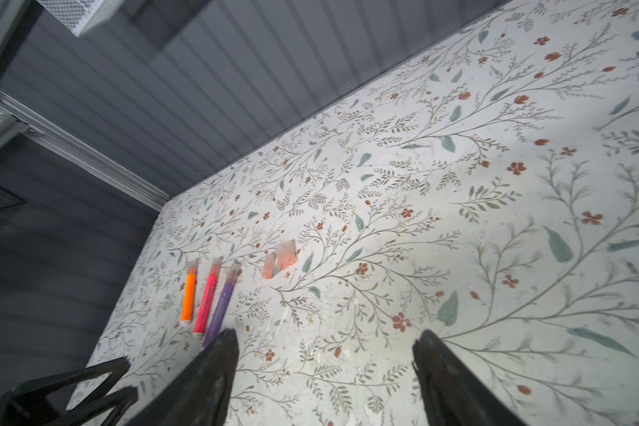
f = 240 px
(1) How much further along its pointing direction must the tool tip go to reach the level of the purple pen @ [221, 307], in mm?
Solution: Around 224 mm to go.
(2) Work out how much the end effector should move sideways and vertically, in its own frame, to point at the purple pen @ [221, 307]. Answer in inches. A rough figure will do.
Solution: Move 7 in to the left and 9 in down.
